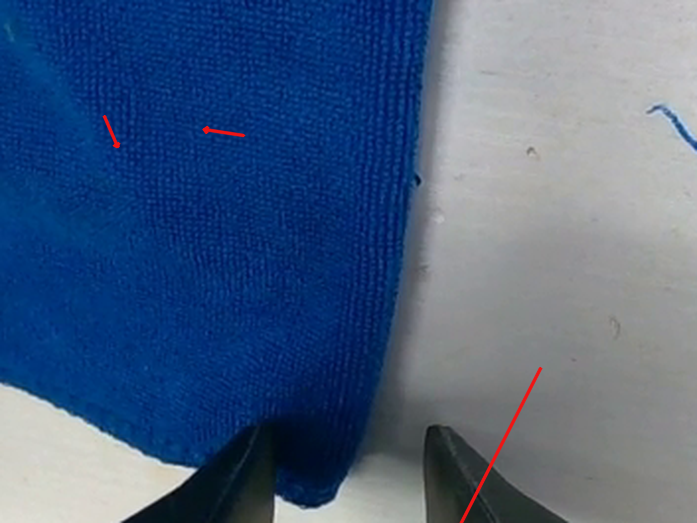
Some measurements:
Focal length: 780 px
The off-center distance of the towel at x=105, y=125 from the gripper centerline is 0.041 m to the left.
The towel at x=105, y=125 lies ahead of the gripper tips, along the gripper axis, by 0.033 m.
